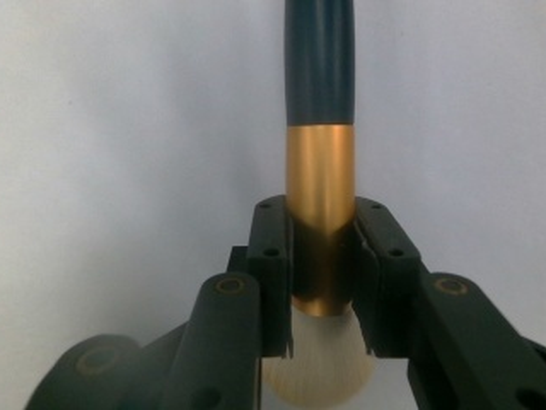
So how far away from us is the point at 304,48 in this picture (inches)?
Somewhere near 3 in.

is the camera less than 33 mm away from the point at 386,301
No

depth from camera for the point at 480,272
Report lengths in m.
Depth: 0.12 m.

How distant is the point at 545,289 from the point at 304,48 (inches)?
~5 in

